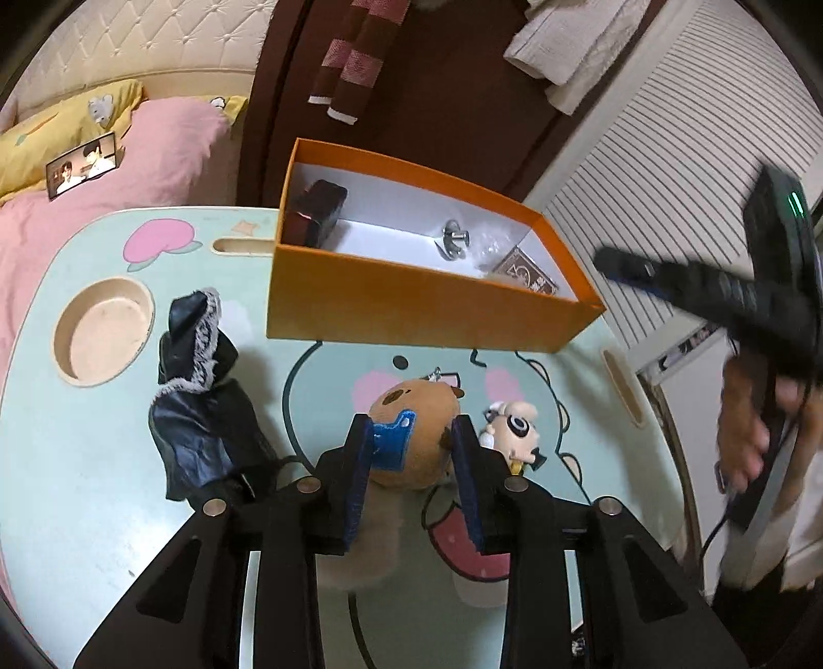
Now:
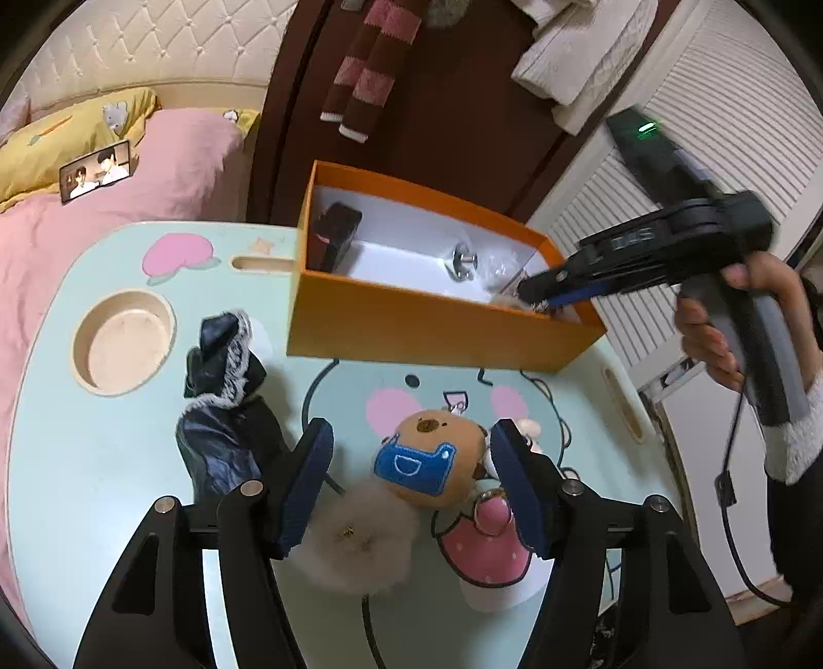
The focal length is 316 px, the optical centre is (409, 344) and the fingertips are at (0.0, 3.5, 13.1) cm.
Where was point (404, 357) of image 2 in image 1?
[391, 337]
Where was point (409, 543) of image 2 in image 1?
[396, 535]
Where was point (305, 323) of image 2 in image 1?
[284, 303]
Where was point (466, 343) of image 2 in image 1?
[457, 322]
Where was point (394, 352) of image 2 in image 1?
[380, 332]
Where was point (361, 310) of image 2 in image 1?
[343, 287]
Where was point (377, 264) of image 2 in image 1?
[364, 242]
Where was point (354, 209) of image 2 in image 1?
[338, 186]
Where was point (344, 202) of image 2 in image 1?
[328, 179]
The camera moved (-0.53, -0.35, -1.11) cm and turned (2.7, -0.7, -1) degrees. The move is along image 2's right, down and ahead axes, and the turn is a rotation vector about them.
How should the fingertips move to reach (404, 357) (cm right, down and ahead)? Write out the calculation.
Match in image 1: (391, 337)
Lens distortion: small
Without the rotation = (391, 337) rotated by (-2.7, 0.7, 1) degrees = (395, 352)
Shift in x = 395 - 404 = -9 px, too small to triangulate
Depth ≈ 20.1 cm
Right of the camera = (x - centre x) · depth / focal length = (404 - 409) · 20.1 / 316 = -0.3 cm
Down from the camera = (y - centre y) · depth / focal length = (357 - 344) · 20.1 / 316 = 0.8 cm
Offset = (right, down, depth) - fingertips = (-0.3, 0.8, 20.1) - (0.0, 3.5, 13.1) = (-0.3, -2.7, 7.0) cm
If I closed now, would that point be between the fingertips? no
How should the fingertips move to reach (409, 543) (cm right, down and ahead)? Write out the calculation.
Match in image 1: (396, 535)
Lens distortion: too large to triangulate
Depth ≈ 11.7 cm
Right of the camera ≈ 0.0 cm
Down from the camera ≈ 8.6 cm
Offset = (right, down, depth) - fingertips = (0.0, 8.6, 11.7) - (0.0, 3.5, 13.1) = (0.0, 5.1, -1.4) cm
If I closed now, would that point be between the fingertips? no
